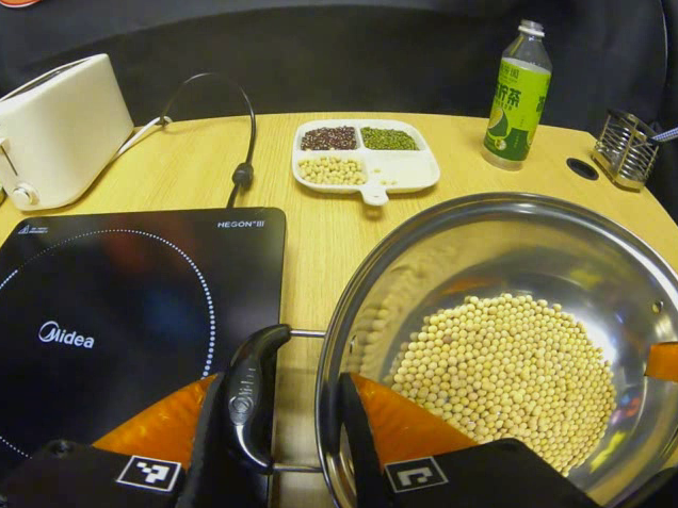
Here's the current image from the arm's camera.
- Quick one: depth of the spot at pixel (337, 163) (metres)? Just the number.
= 0.354
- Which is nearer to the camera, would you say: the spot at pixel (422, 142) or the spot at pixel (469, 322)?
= spot at pixel (469, 322)
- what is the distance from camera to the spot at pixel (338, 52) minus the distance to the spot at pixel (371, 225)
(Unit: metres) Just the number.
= 0.162
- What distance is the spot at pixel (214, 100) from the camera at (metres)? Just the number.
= 0.492
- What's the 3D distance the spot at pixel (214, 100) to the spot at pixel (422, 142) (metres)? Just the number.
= 0.357
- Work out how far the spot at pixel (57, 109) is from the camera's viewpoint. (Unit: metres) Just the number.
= 0.245
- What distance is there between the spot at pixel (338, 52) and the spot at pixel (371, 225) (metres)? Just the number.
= 0.377
